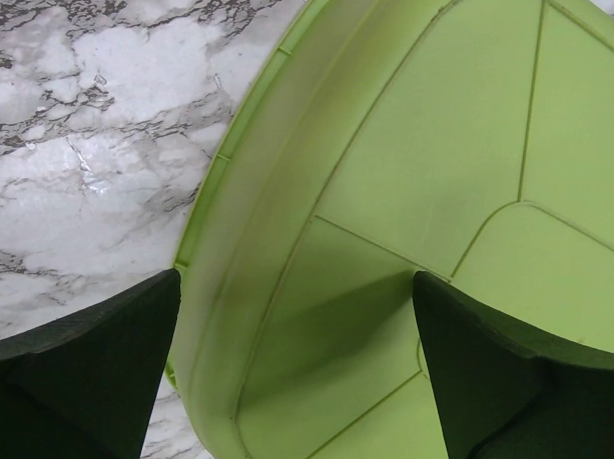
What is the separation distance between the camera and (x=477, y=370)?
90 mm

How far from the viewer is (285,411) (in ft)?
0.488

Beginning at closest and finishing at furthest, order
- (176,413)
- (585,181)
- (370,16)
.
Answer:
(370,16) < (585,181) < (176,413)

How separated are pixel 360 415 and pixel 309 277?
6.7 centimetres

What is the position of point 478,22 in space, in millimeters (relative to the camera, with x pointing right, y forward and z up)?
(59, 132, 71)

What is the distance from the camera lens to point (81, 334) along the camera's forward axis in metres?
0.086

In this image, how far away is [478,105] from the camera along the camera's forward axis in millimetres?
139

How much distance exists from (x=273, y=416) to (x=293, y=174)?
0.091 meters

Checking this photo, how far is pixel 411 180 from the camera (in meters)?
0.138

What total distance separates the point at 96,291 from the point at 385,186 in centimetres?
15.7

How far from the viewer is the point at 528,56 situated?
14.0 centimetres

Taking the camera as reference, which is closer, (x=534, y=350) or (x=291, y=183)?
(x=534, y=350)

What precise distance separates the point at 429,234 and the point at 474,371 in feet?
0.205

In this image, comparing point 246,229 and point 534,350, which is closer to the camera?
point 534,350

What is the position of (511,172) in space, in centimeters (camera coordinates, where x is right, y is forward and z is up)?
(7.8, 14.9, 2.2)

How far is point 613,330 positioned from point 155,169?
0.233 m

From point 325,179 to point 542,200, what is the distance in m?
0.092

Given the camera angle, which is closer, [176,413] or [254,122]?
[254,122]

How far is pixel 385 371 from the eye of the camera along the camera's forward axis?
156 mm

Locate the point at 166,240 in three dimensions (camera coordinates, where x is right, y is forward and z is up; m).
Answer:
(-0.072, 0.203, -0.006)

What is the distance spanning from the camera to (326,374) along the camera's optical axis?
14.9cm

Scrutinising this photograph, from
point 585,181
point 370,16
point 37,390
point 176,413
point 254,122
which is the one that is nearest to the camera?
point 37,390

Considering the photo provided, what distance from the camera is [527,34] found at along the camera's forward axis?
0.137 m
